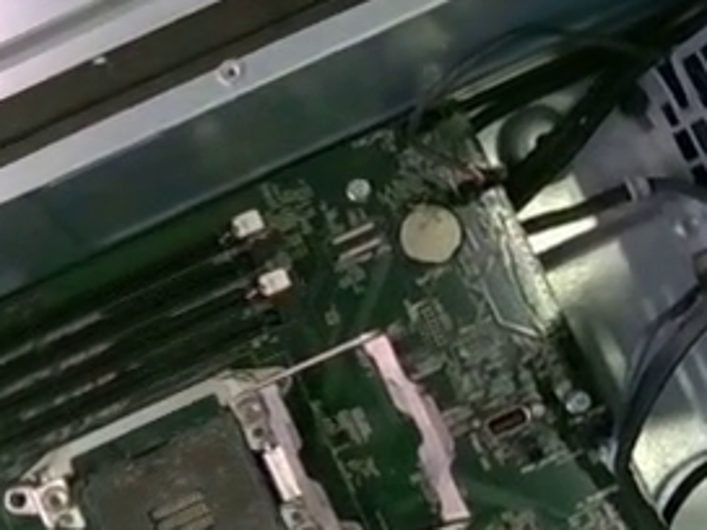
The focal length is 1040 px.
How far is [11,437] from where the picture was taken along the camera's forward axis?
32.7 centimetres

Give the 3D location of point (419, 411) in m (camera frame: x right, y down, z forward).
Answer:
(0.018, 0.041, 0.290)

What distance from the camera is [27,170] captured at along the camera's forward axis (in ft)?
0.63

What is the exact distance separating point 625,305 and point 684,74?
8.0 cm

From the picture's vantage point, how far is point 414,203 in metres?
0.35

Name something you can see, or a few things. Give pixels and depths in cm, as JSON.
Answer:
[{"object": "cover", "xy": [427, 427], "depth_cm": 28.9}]

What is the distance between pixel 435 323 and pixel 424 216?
1.40 inches

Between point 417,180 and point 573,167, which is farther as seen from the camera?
point 573,167

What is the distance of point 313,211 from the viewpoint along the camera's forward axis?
35.0 cm

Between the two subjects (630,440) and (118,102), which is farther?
(630,440)

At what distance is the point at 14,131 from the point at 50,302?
0.15 metres

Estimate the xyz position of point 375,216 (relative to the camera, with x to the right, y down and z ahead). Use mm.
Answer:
(6, -16, 352)

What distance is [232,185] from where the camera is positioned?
0.34 metres

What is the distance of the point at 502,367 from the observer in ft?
1.15

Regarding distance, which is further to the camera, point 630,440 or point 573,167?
point 573,167

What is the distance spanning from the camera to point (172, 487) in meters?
0.33

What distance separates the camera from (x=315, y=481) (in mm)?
327

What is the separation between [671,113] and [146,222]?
18.0 cm
